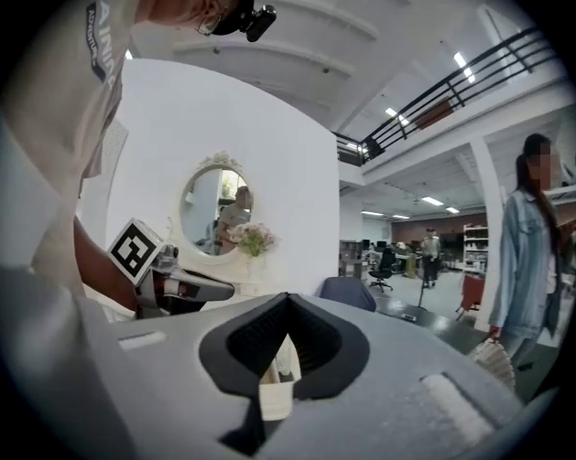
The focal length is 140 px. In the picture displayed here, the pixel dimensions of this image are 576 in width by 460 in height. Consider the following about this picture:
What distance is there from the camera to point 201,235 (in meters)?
0.789

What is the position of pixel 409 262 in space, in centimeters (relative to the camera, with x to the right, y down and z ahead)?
(388.0, 103.4, 355.8)

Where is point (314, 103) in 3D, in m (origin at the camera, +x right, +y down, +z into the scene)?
(0.799, -3.782, 3.264)

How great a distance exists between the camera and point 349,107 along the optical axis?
122.30 inches

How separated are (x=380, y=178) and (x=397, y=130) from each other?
3.552ft

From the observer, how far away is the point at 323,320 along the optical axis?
0.069m

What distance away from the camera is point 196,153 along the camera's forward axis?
75.0 cm

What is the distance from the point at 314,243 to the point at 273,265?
1.042 feet

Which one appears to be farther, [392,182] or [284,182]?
[392,182]

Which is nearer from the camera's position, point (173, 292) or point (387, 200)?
point (173, 292)

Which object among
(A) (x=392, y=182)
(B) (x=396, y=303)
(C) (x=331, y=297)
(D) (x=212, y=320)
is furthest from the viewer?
(A) (x=392, y=182)

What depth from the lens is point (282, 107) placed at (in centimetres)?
92.9

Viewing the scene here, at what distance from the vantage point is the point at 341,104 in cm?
310.0

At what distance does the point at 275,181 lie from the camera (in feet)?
2.864

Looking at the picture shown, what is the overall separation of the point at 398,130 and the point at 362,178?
1264mm

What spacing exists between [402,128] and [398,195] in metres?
1.887

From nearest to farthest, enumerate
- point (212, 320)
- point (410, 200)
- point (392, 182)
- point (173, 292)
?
point (212, 320)
point (173, 292)
point (392, 182)
point (410, 200)

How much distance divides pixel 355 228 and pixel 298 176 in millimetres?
3418

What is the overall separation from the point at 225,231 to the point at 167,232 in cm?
38.2

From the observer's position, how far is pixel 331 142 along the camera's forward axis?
1.040 m

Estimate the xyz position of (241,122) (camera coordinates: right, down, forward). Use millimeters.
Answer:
(-337, -780, 825)

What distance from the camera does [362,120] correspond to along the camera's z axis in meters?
3.413
